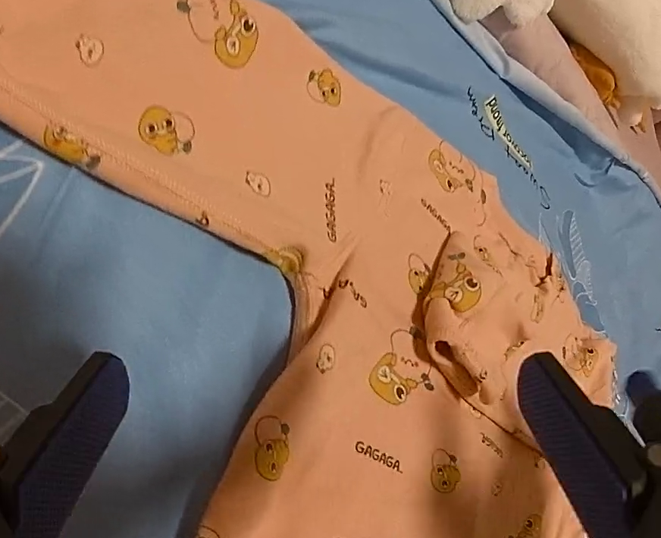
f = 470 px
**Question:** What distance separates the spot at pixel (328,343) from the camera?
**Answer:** I'd estimate 196 mm.

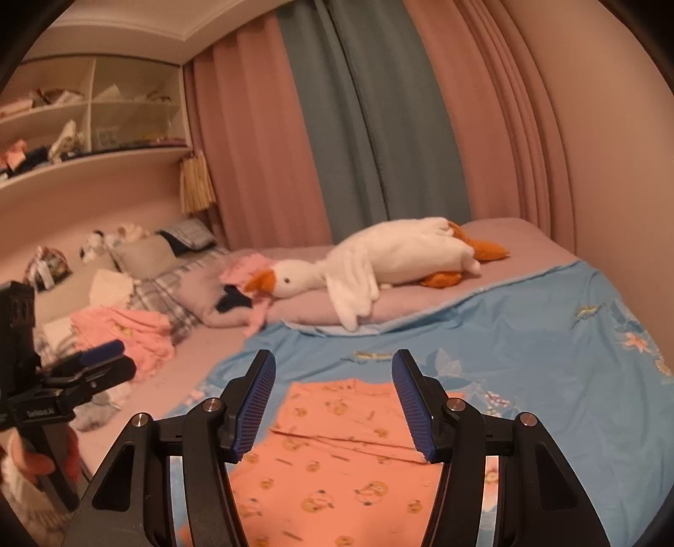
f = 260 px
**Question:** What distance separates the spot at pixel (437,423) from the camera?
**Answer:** I'd estimate 76 mm.

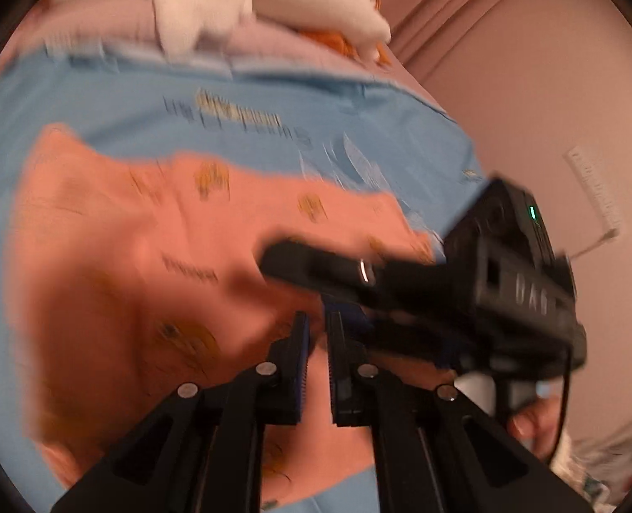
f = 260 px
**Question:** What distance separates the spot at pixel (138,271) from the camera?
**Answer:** I'd estimate 118 mm.

